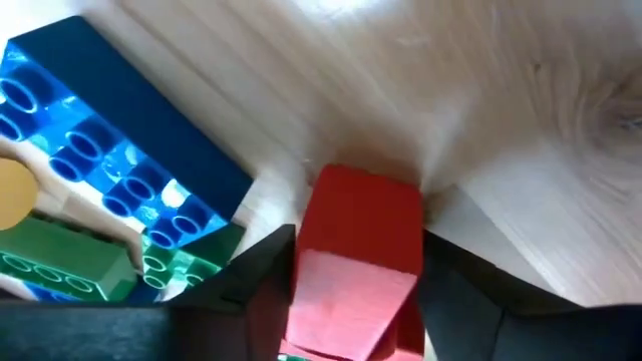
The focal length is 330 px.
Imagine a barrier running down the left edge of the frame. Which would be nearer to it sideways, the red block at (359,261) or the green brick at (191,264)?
the green brick

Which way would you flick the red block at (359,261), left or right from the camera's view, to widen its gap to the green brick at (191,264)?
right

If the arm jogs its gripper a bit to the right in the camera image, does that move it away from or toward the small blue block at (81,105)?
away from

